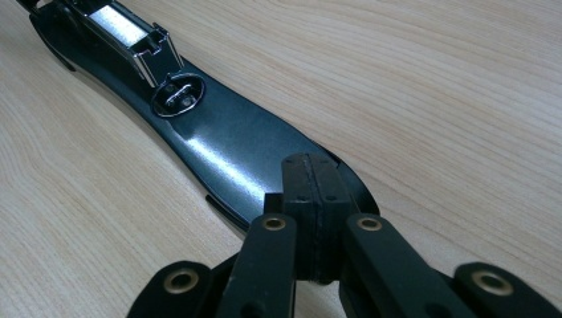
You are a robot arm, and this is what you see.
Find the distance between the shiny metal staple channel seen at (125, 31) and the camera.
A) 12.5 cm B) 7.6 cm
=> A) 12.5 cm
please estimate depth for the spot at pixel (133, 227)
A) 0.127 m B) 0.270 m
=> A) 0.127 m
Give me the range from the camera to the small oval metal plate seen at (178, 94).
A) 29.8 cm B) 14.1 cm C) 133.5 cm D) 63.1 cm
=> B) 14.1 cm
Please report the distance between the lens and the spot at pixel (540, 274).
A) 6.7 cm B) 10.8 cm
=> B) 10.8 cm
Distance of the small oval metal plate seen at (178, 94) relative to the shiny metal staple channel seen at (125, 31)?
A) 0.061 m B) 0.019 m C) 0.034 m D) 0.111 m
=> C) 0.034 m
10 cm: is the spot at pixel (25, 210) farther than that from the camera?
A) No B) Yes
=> B) Yes
